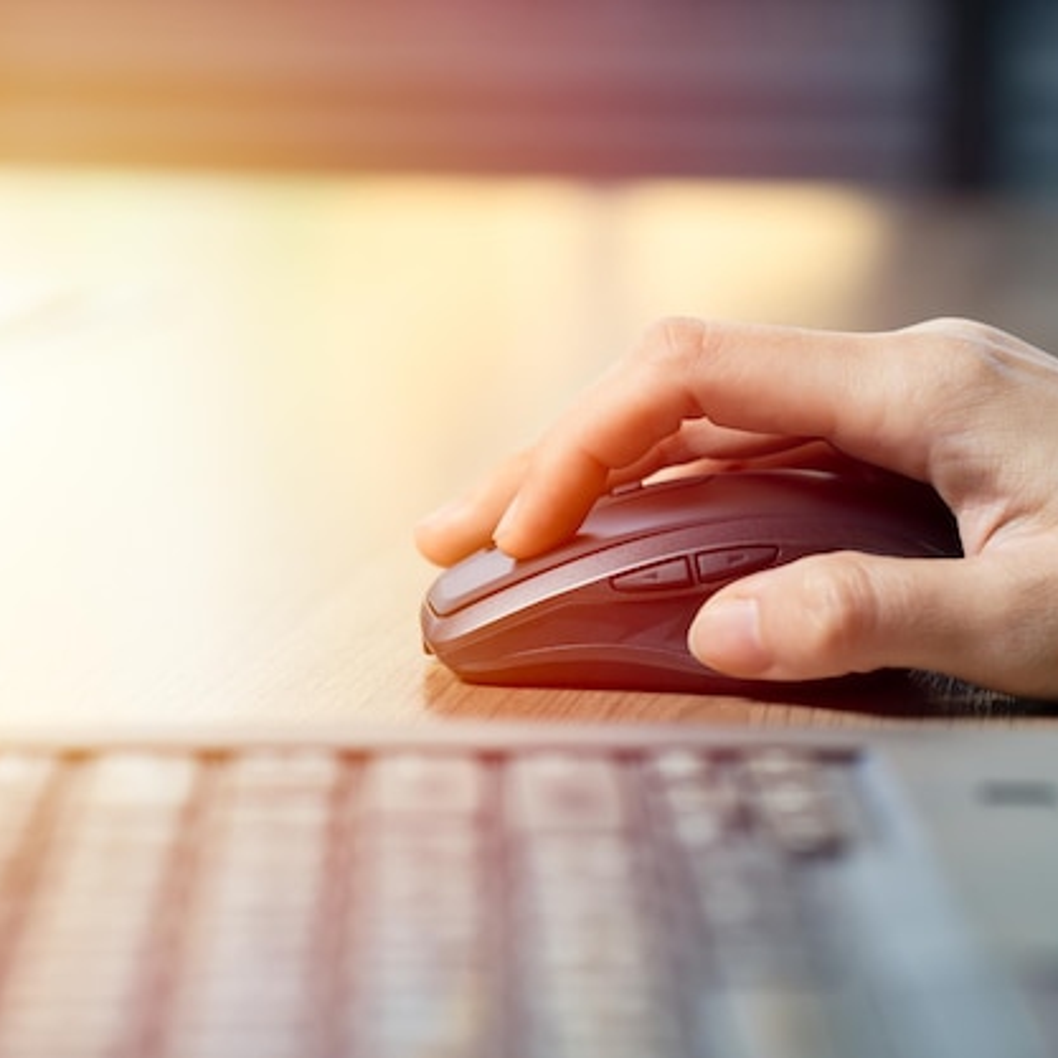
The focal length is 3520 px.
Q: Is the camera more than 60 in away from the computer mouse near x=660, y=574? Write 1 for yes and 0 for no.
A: 0
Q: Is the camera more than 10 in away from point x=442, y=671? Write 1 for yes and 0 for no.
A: 1
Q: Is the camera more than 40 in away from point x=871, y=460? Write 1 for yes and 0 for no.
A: 0
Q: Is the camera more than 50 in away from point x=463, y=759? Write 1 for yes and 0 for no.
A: 0
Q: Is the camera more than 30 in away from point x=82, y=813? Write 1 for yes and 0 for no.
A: 0
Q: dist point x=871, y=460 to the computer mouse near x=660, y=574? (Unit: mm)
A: ~49 mm
